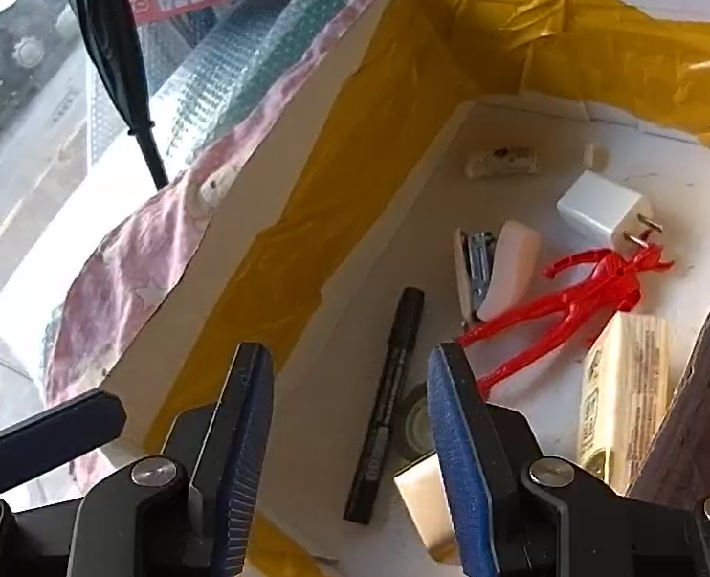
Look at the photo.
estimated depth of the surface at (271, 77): 53.7 centimeters
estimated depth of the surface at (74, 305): 47.6 centimeters
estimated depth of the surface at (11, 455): 16.0 centimeters
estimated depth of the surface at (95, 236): 58.1 centimeters
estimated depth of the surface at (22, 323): 56.6 centimeters
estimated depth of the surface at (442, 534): 22.8 centimeters
